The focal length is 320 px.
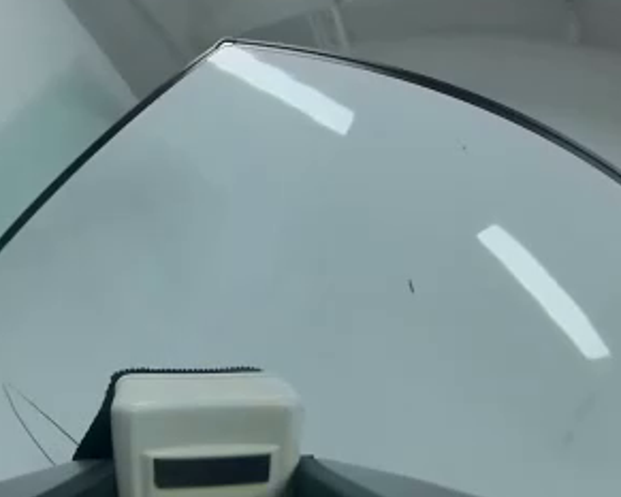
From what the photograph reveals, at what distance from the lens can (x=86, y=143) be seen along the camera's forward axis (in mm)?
1982

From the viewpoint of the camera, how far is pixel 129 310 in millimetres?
234

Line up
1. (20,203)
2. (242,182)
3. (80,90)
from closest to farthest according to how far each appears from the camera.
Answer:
(242,182) < (20,203) < (80,90)

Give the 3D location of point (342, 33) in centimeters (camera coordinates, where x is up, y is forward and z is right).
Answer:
(126.7, 186.1, 24.8)

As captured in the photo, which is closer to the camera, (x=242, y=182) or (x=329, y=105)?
(x=242, y=182)

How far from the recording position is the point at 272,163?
0.314 metres

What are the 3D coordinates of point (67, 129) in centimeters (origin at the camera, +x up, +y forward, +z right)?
(93.6, 183.6, -162.7)

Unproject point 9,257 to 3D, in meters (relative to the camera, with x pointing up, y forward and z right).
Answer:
(0.005, 0.272, -0.344)

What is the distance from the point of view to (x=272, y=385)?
0.088 metres

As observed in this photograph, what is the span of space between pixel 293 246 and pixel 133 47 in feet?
9.033

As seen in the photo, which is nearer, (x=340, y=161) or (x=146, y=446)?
(x=146, y=446)

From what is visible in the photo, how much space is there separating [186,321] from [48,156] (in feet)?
7.819

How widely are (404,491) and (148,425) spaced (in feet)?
0.209

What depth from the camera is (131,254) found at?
0.264 m

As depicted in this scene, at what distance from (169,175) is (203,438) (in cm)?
29.9

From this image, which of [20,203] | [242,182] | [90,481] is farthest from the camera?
[20,203]

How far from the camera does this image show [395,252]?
0.258m

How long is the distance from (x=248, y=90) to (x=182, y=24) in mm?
2812

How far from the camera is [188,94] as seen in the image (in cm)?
39.3

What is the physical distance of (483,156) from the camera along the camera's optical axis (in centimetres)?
31.2

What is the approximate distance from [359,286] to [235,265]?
0.097m

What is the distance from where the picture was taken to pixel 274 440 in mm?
79

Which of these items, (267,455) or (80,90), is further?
(80,90)
